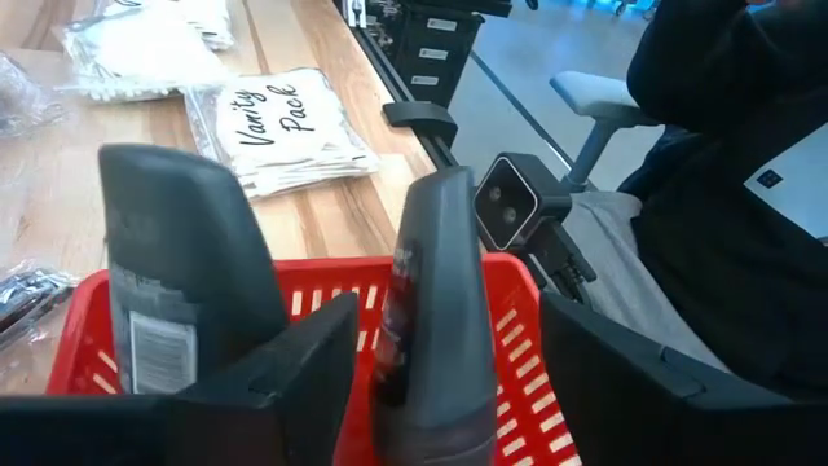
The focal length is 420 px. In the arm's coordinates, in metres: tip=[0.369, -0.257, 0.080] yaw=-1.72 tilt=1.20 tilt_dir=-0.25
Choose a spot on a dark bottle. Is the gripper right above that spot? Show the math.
Dark bottle: at (437, 311)
Spot straight below the gripper: (455, 310)
Gap right in the picture: about -0.008 m
Gap up in the picture: about -0.008 m
Picture right, in the arm's axes = (cos(yaw), sin(yaw)) = (cos(-1.72), sin(-1.72)) = (-0.149, -0.989)
Picture up, in the arm's axes = (-sin(yaw), cos(yaw)) = (0.989, -0.149)
Move = gap right * picture right + gap up * picture up = -0.008 * (-0.149, -0.989) + (-0.008) * (0.989, -0.149) = (-0.007, 0.009) m
Target = tip + move = (0.369, -0.257) + (-0.007, 0.009) = (0.362, -0.248) m
Distance to move = sqrt((-0.007)^2 + 0.009^2) = 0.011 m
Lined up (within 0.02 m)? 0.011 < 0.02, so yes
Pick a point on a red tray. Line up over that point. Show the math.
Red tray: at (510, 280)
Spot straight below the gripper: (455, 310)
Gap right in the picture: about 0.037 m
Gap up in the picture: about 0.047 m
Picture right, in the arm's axes = (cos(yaw), sin(yaw)) = (cos(-1.72), sin(-1.72)) = (-0.149, -0.989)
Picture up, in the arm's axes = (-sin(yaw), cos(yaw)) = (0.989, -0.149)
Move = gap right * picture right + gap up * picture up = 0.037 * (-0.149, -0.989) + 0.047 * (0.989, -0.149) = (0.041, -0.044) m
Target = tip + move = (0.369, -0.257) + (0.041, -0.044) = (0.410, -0.301) m
Distance to move = sqrt(0.041^2 + (-0.044)^2) = 0.060 m
Lined up before moving (within 0.02 m)? 0.060 >= 0.02, so no
